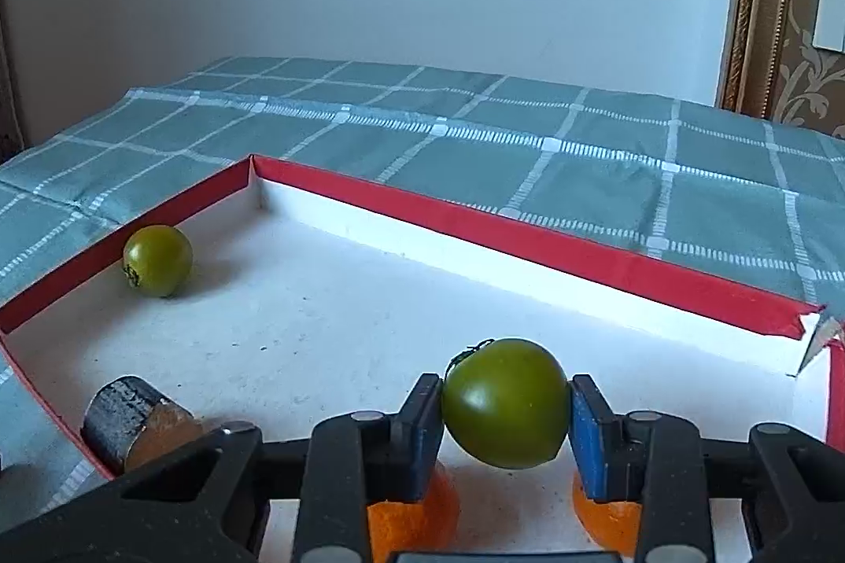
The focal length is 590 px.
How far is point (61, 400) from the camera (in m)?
0.192
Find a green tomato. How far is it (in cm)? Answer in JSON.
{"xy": [503, 396], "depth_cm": 12.5}
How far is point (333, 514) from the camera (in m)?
0.065
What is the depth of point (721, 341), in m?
0.241
